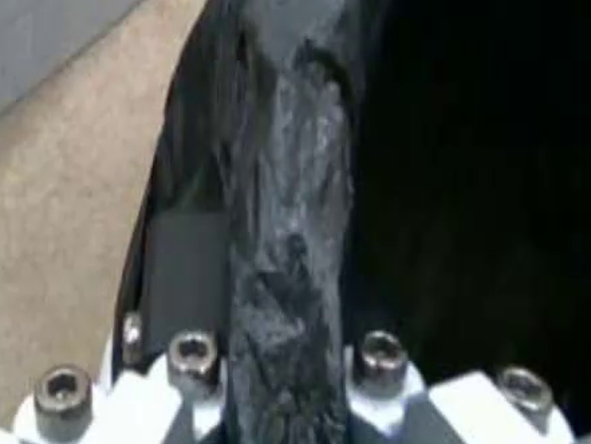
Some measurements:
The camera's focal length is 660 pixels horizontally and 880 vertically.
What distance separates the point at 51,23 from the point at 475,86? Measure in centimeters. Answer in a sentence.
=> The estimated distance from the point at 475,86 to the point at 51,23 is 41.2cm.
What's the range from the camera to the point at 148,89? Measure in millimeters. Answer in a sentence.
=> Measured from the camera, the point at 148,89 is 592mm away.
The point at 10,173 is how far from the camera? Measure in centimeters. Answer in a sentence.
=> The estimated depth of the point at 10,173 from the camera is 51.8cm.
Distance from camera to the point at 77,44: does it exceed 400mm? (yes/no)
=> Yes
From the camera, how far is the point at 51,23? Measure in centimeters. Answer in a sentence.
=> Relative to the camera, the point at 51,23 sits at a depth of 53.1cm.
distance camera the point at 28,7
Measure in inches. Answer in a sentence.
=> Seen from the camera, the point at 28,7 lies at a depth of 19.6in.
